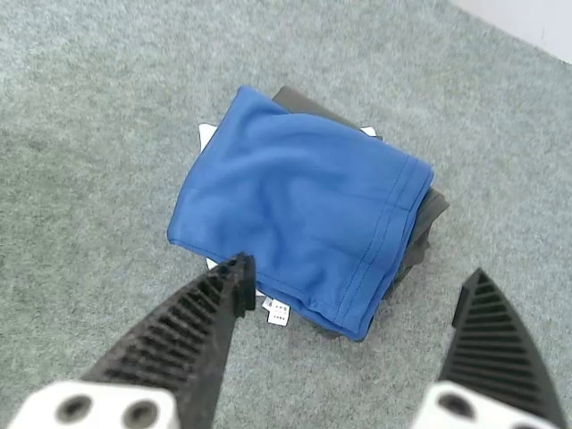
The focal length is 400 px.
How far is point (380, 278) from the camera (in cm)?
28.7
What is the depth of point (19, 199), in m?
0.30
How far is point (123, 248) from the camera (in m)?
0.32
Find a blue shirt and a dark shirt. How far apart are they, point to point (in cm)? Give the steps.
Blue shirt: at (304, 206), depth ~ 28.5 cm
Dark shirt: at (431, 213), depth ~ 30.9 cm
Offset in the image plane ~ 9.8 cm
Depth offset = 30.9 - 28.5 = 2.4 cm
Straight-line distance = sqrt(offset in the image plane**2 + depth offset**2) = sqrt(9.8**2 + 2.4**2) = 10.1 cm
